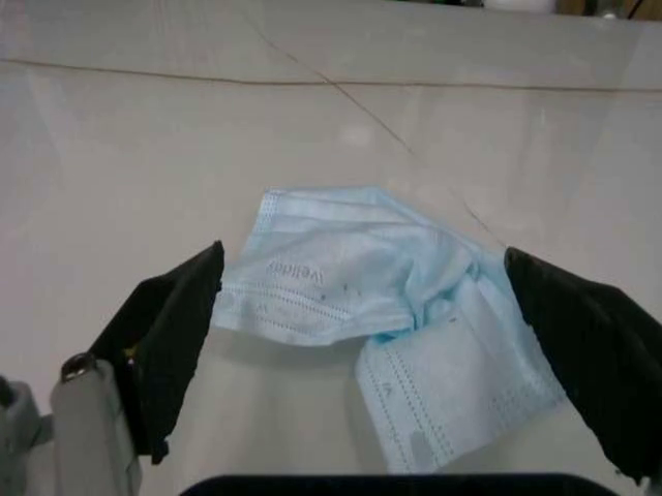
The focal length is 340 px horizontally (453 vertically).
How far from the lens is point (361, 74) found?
355 millimetres

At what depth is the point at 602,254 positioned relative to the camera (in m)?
0.184

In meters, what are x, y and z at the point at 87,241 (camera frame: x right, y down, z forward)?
(-0.141, -0.005, 0.195)

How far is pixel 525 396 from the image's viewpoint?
0.122 meters

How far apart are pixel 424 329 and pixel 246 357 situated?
0.076m

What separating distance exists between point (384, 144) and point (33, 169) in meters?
0.260

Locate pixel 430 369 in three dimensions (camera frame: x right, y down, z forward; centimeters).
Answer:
(3.7, 3.2, 12.3)

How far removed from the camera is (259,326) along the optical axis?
0.461 ft

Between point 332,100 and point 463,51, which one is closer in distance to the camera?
point 332,100

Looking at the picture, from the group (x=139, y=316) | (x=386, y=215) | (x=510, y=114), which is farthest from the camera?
(x=510, y=114)

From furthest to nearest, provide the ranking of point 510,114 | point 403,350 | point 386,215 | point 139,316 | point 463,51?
1. point 463,51
2. point 510,114
3. point 386,215
4. point 403,350
5. point 139,316

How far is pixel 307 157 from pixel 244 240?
8.0cm

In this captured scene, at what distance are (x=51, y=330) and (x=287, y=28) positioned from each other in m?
0.412

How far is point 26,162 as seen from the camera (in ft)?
0.825

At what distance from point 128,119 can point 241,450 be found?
0.874 ft

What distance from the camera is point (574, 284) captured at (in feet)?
0.302

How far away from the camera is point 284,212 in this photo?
0.183 metres

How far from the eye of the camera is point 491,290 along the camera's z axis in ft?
0.469

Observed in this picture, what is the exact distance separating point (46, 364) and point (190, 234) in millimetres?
81

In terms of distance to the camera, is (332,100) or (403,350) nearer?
(403,350)

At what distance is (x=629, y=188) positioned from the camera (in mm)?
222

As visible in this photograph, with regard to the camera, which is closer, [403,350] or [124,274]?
[403,350]

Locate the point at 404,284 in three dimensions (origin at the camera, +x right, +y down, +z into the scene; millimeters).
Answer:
(34, 11, 149)
